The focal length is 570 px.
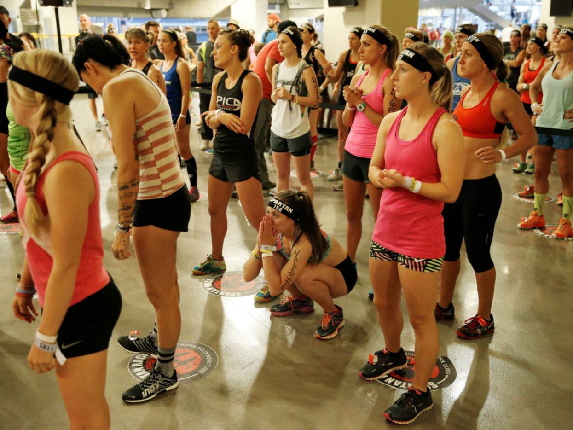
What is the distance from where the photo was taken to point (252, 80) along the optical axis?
358 cm

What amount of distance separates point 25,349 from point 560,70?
176 inches

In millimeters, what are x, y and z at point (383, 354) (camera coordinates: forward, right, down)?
(2821, 480, 694)

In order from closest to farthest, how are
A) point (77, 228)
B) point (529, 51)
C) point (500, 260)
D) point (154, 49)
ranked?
point (77, 228), point (500, 260), point (529, 51), point (154, 49)

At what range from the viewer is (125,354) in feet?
9.87

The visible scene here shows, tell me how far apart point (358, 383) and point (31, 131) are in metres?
1.89

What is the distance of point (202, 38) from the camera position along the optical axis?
25589mm

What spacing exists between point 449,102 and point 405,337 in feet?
4.69

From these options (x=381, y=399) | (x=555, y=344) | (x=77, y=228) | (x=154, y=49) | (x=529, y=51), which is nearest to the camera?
(x=77, y=228)

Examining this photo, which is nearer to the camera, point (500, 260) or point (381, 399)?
point (381, 399)

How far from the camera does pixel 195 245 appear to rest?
4572 mm

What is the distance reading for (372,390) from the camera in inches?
107

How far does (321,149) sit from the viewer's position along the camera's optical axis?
828 centimetres

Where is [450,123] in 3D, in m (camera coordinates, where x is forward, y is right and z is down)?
(2.22, 0.64, -0.36)

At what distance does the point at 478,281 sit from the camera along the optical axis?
3.15m

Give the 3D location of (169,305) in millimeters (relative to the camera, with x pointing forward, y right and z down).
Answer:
(2544, -523, 407)

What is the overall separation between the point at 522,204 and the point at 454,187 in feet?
12.9

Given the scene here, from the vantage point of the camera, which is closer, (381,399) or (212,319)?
(381,399)

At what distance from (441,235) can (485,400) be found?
0.89 meters

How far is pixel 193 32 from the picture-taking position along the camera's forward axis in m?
16.7

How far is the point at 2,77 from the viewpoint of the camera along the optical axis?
4.23 m

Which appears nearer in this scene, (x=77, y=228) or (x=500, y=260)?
(x=77, y=228)

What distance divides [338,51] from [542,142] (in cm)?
498
